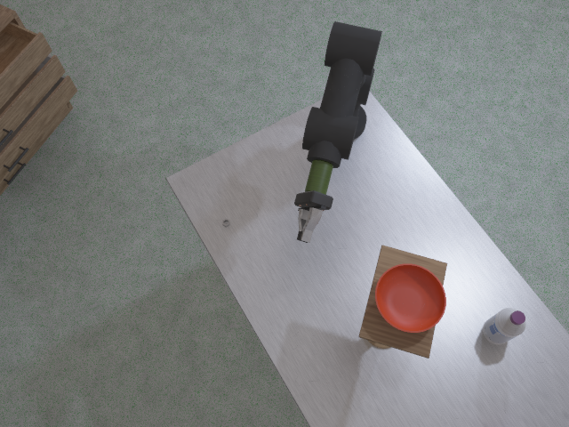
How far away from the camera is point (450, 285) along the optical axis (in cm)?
140.2

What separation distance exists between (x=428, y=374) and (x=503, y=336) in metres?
0.198

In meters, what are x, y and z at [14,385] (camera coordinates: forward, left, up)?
(1.949, 0.970, -0.618)

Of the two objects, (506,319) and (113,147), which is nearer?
(506,319)

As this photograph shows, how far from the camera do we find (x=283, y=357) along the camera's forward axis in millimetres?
1327

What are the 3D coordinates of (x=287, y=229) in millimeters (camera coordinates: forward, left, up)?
(1468, -8, -45)

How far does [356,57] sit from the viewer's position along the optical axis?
116.2cm

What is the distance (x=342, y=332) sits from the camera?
4.436 ft

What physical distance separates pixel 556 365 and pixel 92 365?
152.3cm

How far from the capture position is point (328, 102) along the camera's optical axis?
1.183 metres

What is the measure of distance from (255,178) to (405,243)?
0.452 m

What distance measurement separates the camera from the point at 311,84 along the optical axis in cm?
250.2

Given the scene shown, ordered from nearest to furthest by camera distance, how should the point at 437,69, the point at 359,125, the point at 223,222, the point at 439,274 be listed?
the point at 439,274, the point at 223,222, the point at 359,125, the point at 437,69

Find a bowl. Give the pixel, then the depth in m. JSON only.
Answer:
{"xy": [410, 298], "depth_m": 1.102}

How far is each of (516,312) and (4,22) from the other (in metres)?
1.882

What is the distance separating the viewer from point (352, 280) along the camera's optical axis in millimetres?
1408

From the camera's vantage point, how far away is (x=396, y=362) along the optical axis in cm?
132.1

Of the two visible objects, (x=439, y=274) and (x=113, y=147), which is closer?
(x=439, y=274)
